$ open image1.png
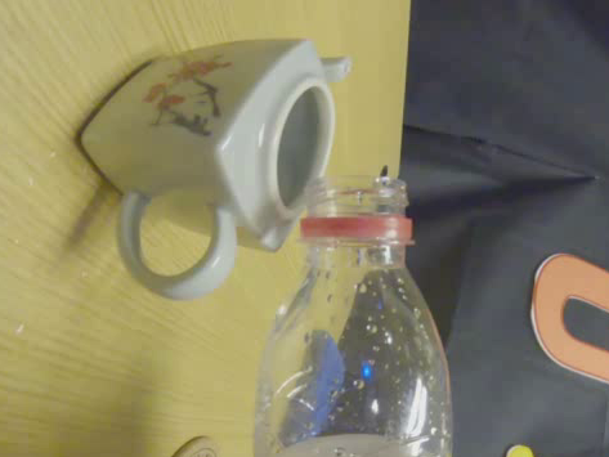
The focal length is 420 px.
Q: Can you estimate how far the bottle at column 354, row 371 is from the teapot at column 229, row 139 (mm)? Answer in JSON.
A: {"value_mm": 71}
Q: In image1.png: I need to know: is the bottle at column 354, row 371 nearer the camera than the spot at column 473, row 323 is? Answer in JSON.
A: {"value": true}
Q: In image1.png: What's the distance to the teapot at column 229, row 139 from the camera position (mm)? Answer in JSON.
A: {"value_mm": 100}
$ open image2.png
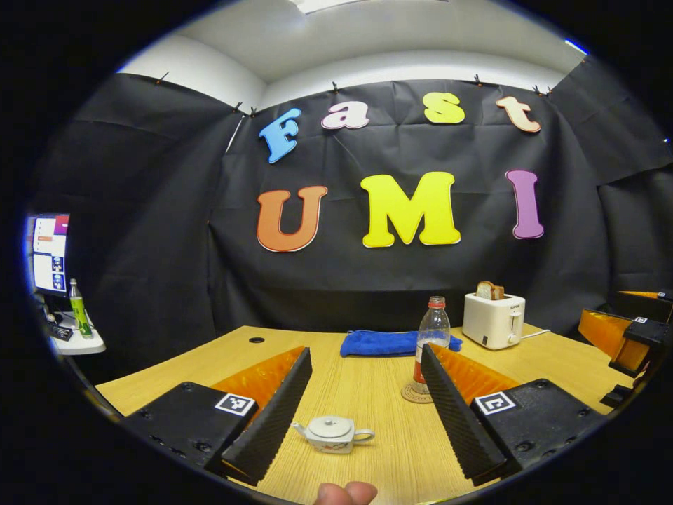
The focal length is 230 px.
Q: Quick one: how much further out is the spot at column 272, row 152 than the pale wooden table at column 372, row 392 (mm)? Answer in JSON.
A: {"value_mm": 600}
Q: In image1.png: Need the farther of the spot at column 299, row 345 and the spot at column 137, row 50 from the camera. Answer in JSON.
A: {"value": "spot at column 137, row 50"}
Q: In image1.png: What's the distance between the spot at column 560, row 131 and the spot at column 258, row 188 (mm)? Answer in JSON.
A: {"value_mm": 1107}
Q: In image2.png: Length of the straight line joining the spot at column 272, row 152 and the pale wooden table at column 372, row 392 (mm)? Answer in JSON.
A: {"value_mm": 1109}
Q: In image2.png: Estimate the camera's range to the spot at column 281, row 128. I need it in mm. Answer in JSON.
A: {"value_mm": 967}
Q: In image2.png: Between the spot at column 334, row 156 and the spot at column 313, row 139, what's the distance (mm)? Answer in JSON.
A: {"value_mm": 176}
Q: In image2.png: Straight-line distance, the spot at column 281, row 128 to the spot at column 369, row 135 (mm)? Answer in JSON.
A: {"value_mm": 480}
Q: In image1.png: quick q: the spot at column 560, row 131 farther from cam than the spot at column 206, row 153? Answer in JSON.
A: {"value": true}
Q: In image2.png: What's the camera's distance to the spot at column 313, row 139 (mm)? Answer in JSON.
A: {"value_mm": 908}
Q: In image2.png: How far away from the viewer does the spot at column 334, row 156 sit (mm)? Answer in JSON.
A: {"value_mm": 855}
